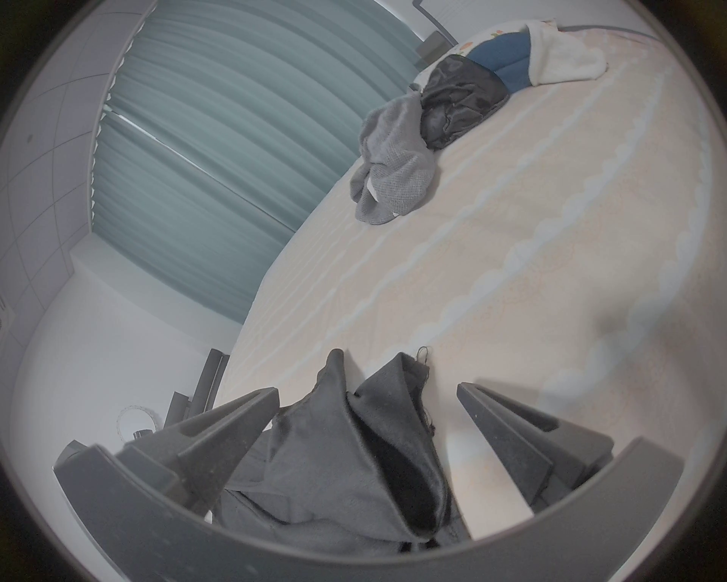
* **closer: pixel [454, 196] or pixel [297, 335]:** pixel [454, 196]
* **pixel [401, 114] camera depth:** 22.5cm
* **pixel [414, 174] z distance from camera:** 21.6cm
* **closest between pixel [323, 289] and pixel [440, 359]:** pixel [440, 359]
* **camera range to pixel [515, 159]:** 14.1cm
